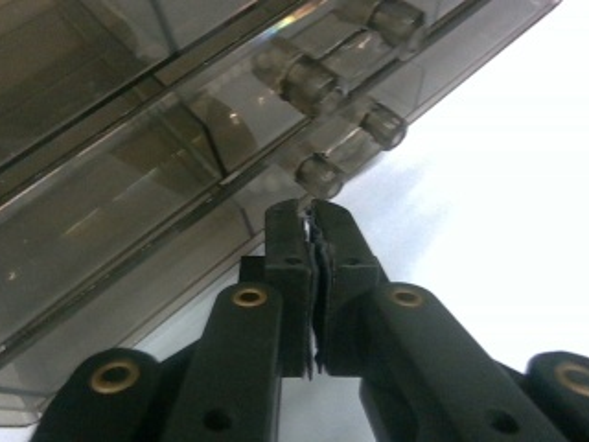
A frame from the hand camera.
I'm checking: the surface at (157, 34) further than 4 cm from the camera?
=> Yes
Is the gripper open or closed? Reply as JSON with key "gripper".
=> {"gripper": "closed"}
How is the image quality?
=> Somewhat blurry, with an overexposed background
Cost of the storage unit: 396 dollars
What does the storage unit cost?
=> The storage unit costs 396 dollars.
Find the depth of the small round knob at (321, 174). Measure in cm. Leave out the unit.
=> 11.0
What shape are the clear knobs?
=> Short, round cylinders
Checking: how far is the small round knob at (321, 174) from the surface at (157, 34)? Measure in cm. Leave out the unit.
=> 6.0
